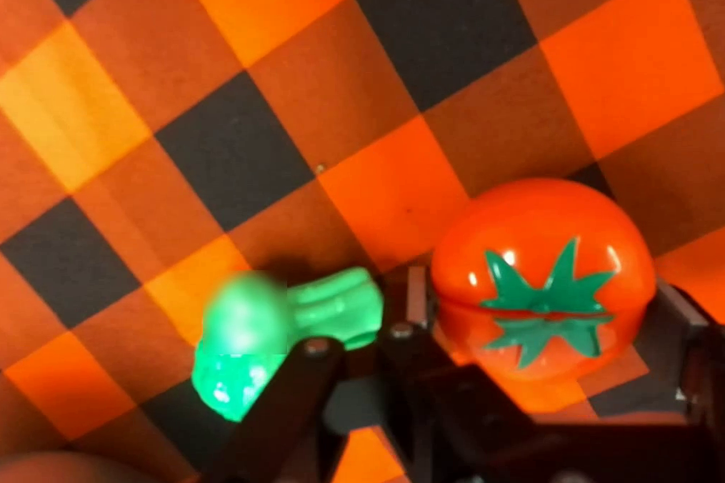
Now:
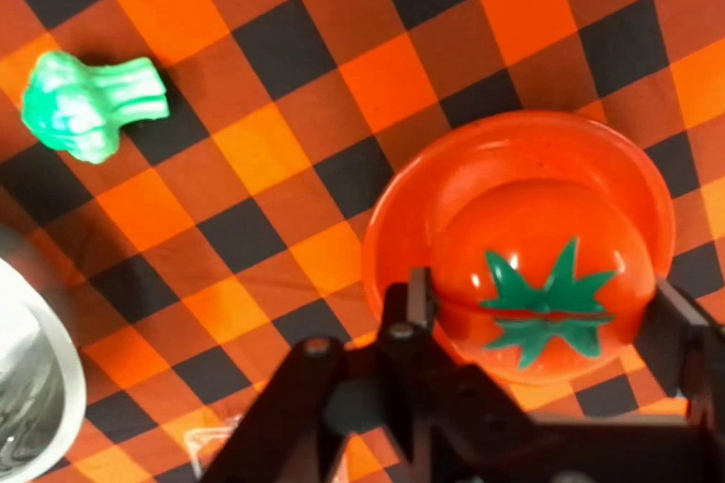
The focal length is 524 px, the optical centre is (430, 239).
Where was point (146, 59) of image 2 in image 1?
[363, 273]
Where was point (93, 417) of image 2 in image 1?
out of view
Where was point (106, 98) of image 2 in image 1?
hidden
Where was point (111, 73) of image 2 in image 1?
[319, 301]
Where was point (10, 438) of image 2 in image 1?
out of view
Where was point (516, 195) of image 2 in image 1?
moved
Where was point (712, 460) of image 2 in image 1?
on the gripper
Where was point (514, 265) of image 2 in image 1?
moved
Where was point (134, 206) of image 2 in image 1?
hidden
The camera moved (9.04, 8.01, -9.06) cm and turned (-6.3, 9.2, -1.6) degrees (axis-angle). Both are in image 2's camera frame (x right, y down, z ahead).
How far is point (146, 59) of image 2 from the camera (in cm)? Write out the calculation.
Same point in image 1: (363, 273)
Lens distortion: small
With the camera's turn undone = (363, 273) rotated by (6.3, -9.2, 1.6) degrees = (275, 212)
Disparity in y = 212 - 59 = 153 px
Pixels from centre = 212 - 239 = -27 px
Depth = (focal length * move down - pixels from centre * move ahead) / disparity = (524 * 8.01 - (-27) * (-9.06)) / 153 = (4197.24 - 244.62) / 153 = 3952.62 / 153 = 25.8 cm
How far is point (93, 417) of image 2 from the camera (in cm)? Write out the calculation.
Same point in image 1: out of view, so can't triangulate
Depth ≈ 37.6 cm
